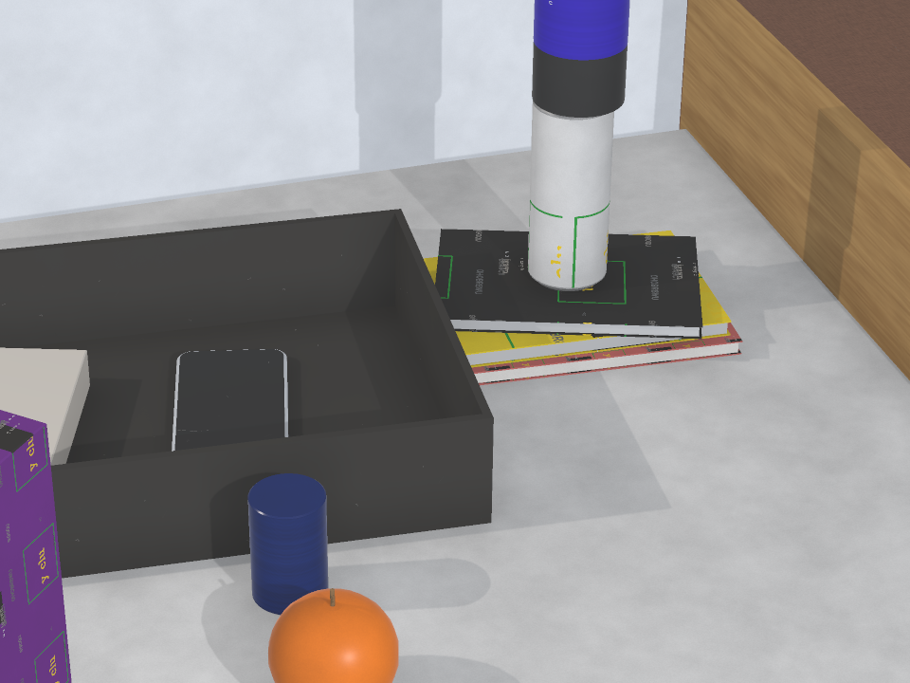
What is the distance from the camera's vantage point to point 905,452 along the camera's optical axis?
4.884 ft

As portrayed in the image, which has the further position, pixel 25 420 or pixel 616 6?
pixel 616 6

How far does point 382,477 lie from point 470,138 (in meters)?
0.56

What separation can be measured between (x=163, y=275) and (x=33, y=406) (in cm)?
15.2

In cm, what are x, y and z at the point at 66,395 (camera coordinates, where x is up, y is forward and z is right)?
(-3.3, 147.8, -24.1)

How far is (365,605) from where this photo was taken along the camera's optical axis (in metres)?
1.25

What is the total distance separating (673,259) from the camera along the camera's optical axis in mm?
1630

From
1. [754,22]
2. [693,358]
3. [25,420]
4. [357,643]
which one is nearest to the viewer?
[25,420]

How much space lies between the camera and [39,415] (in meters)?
1.46

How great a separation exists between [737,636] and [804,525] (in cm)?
11.7

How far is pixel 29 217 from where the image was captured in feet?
5.91

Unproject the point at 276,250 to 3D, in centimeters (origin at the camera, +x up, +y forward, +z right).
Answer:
(6.0, 158.5, -11.9)

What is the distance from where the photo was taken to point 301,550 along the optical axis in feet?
4.33

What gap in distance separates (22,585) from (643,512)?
420 mm

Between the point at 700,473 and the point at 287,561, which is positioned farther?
the point at 700,473

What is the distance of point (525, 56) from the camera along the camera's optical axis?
1.86m

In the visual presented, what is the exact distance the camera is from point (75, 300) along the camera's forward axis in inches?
61.82
